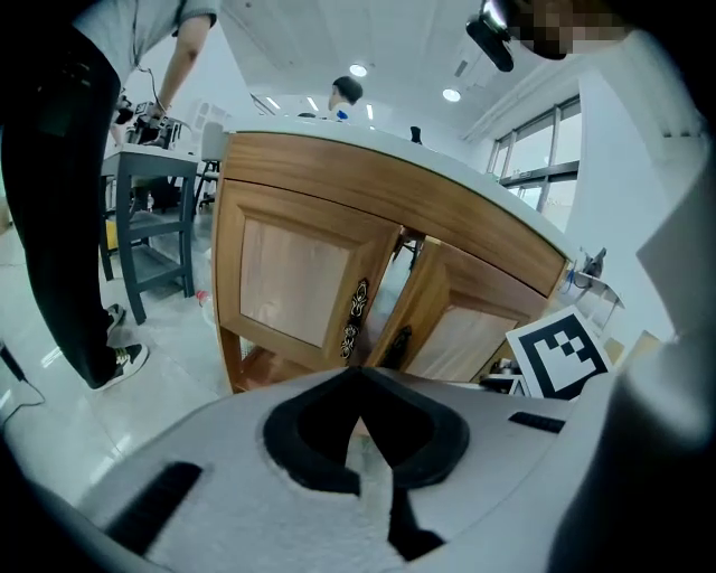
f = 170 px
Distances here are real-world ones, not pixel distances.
The vector from the point at (x=286, y=226) to the point at (x=367, y=299) has a length of 147 mm.
The point at (x=367, y=299) lies at roughly 224 mm from the camera.
The nearer to the camera, of the point at (x=286, y=226) and the point at (x=436, y=193), is the point at (x=436, y=193).
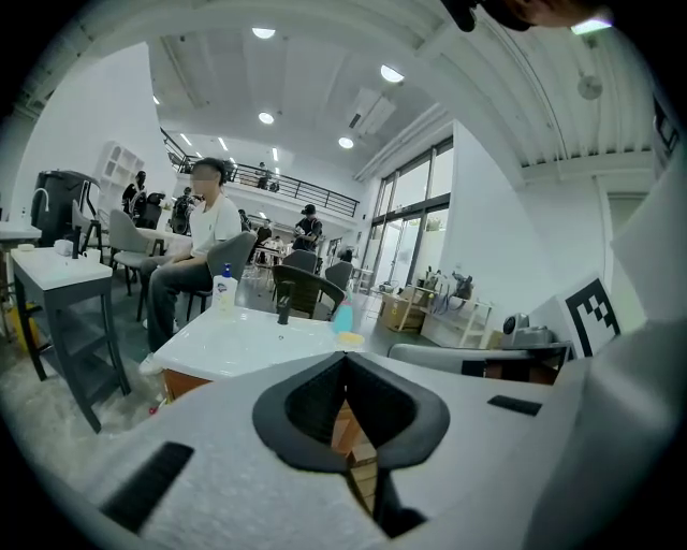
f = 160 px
The vector from the point at (x=484, y=344) to the point at (x=305, y=134) has a length of 6954 mm.
The point at (x=305, y=134) lies at roughly 4527 mm from the camera.
The nearer to the camera, of the point at (x=450, y=316) and the point at (x=470, y=244), is the point at (x=450, y=316).
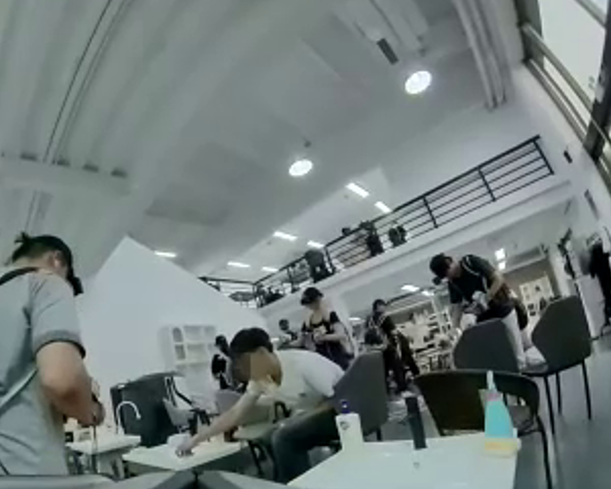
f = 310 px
The vector from the point at (x=125, y=56) to the point at (x=82, y=88) has a length of 317 mm.
The point at (x=225, y=102) lies at roughly 1737 mm from the camera.
The nearer to the camera, of the point at (x=290, y=432) and the point at (x=210, y=64), is the point at (x=290, y=432).
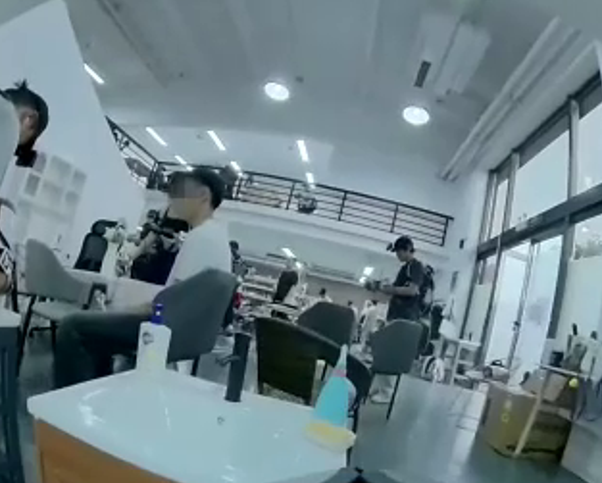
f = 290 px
The vector from the point at (x=343, y=58) to the point at (x=524, y=401) has a length of 5860 mm.
The point at (x=233, y=387) lies at roughly 672 mm from the camera.
The nearer to the camera, of the point at (x=451, y=349) and the point at (x=343, y=58), is the point at (x=451, y=349).
